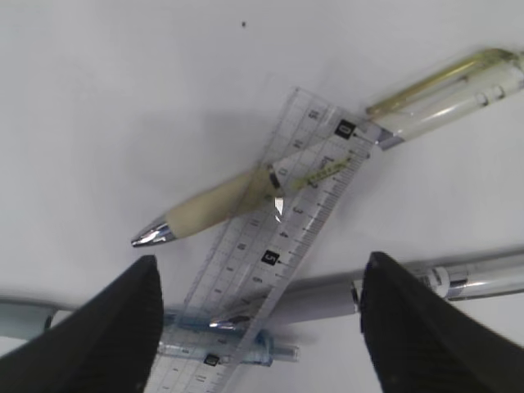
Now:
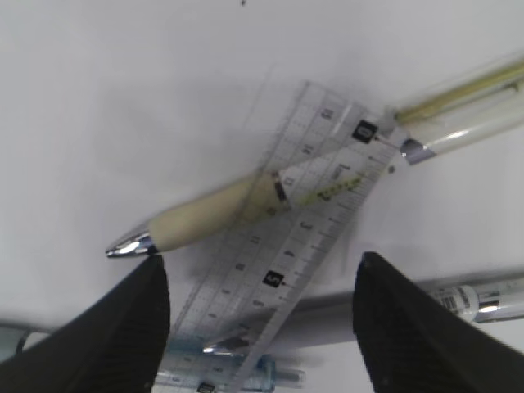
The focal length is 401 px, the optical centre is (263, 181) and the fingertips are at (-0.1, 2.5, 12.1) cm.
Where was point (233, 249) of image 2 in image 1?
[235, 231]
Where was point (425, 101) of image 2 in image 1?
[391, 96]
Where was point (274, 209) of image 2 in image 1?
[271, 195]
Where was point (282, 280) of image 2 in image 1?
[278, 258]
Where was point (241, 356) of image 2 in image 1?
[242, 329]
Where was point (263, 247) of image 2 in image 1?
[261, 229]
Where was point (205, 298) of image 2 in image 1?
[211, 275]
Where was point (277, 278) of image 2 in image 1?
[273, 257]
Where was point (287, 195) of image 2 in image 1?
[281, 183]
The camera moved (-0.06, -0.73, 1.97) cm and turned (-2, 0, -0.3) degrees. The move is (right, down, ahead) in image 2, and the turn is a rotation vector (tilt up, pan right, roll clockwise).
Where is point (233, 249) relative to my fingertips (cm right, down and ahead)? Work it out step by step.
Same point in image 1: (235, 231)
Lens distortion: small
Without the rotation = (235, 231) rotated by (2, 0, 0.3) degrees = (235, 217)
Parallax in y = 217 - 249 = -32 px
Pixels from centre = 217 - 181 = 36 px
Depth = (focal length * move down - pixels from centre * move ahead) / parallax = (401 * (-0.73) - 36 * 1.97) / (-32) = (-292.73 - 70.92) / (-32) = -363.65 / (-32) = 11.4 cm
Right of the camera = (x - centre x) * depth / focal length = (233 - 263) * 11.4 / 401 = -0.9 cm
Down from the camera = (y - centre y) * depth / focal length = (249 - 181) * 11.4 / 401 = 1.9 cm
Offset = (right, down, depth) - fingertips = (-0.9, 1.9, 11.4) - (-0.1, 2.5, 12.1) = (-0.8, -0.6, -0.7) cm
If I closed now, would that point be between the fingertips? yes
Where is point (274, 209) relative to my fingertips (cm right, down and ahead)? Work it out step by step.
Same point in image 1: (271, 195)
Lens distortion: small
Without the rotation = (271, 195) rotated by (2, 0, 0.3) degrees = (271, 181)
Parallax in y = 181 - 209 = -28 px
Pixels from centre = 181 - 181 = 0 px
Depth = (focal length * move down - pixels from centre * move ahead) / parallax = (401 * (-0.73) - 0 * 1.97) / (-28) = (-292.73 - 0) / (-28) = -292.73 / (-28) = 10.5 cm
Right of the camera = (x - centre x) * depth / focal length = (274 - 263) * 10.5 / 401 = 0.3 cm
Down from the camera = (y - centre y) * depth / focal length = (209 - 181) * 10.5 / 401 = 0.7 cm
Offset = (right, down, depth) - fingertips = (0.3, 0.7, 10.5) - (-0.1, 2.5, 12.1) = (0.4, -1.8, -1.6) cm
If I closed now, would that point be between the fingertips? no
